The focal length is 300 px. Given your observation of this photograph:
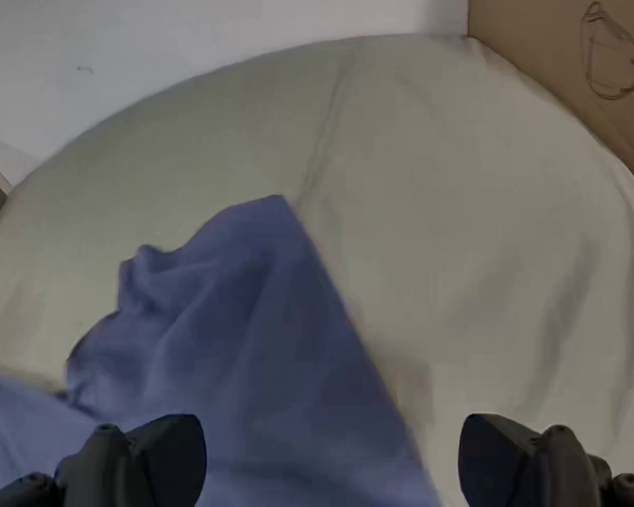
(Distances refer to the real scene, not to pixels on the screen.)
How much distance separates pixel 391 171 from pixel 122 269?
246 mm

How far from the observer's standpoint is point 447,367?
13.6 cm

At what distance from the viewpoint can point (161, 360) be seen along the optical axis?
0.193m

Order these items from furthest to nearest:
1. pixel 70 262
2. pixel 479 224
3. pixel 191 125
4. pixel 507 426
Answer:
pixel 191 125, pixel 70 262, pixel 479 224, pixel 507 426

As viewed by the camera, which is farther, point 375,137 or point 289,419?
point 375,137

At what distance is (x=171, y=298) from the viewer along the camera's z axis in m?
0.210

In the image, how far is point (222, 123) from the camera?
1.198ft

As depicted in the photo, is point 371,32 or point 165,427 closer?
point 165,427

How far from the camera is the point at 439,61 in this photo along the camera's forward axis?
0.396 metres

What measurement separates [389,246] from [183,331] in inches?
6.23

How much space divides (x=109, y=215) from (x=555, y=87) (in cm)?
63.3

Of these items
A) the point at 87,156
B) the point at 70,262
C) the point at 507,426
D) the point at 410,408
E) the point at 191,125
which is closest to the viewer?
the point at 507,426

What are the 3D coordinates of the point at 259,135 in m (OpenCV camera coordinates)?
(-0.063, -0.132, 0.315)

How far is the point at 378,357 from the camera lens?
0.481 ft

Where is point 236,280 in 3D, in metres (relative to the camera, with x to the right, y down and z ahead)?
(-0.052, 0.017, 0.188)

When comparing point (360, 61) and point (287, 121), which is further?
point (360, 61)

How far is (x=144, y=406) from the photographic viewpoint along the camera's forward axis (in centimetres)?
17.8

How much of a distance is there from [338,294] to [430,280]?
5.6 centimetres

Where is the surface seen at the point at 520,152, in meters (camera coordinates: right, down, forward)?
(0.187, -0.100, 0.229)

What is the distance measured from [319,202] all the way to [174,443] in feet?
0.611

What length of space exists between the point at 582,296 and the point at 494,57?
49.1 cm

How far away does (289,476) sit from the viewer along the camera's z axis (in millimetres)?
115

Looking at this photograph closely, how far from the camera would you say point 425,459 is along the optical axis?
0.362ft
